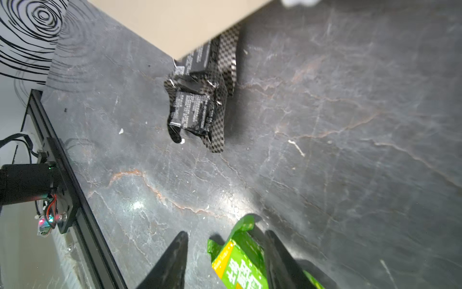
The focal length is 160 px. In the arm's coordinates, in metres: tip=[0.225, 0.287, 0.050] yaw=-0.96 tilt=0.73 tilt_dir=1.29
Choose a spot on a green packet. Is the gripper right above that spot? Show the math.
Green packet: pixel (240, 260)
Spot straight below the gripper: (252, 214)
Error right in the image ≈ -0.003 m
Error up in the image ≈ -0.026 m
Image right, in the arm's axes = (cos(yaw), sin(yaw)) = (cos(-0.96), sin(-0.96)) = (0.574, -0.819)
Image up, in the arm's axes = (-sin(yaw), cos(yaw)) = (0.819, 0.574)
Move = error right × image right + error up × image up = -0.003 × (0.574, -0.819) + (-0.026) × (0.819, 0.574) = (-0.023, -0.012) m
Target = tip + move = (0.225, 0.287) + (-0.023, -0.012) = (0.202, 0.275) m
Distance to move = √((-0.023)² + (-0.012)²) = 0.026 m
Lined up (within 0.02 m)? 0.026 ≥ 0.02, so no
